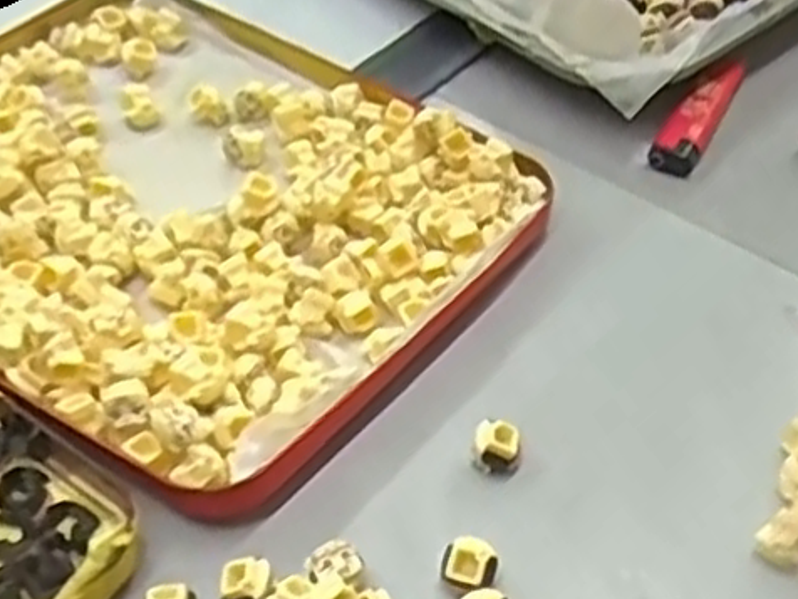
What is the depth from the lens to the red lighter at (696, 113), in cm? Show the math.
Edge pixels: (734, 62), (668, 174)
Real size across the line of sight ≈ 5.7 cm
Apparent size = √((734 − 668)² + (174 − 62)²) = 130 px
Focal length ≈ 1050 px
Depth = focal length × real size / apparent size = 1050 × 5.7 / 130 = 46.0 cm
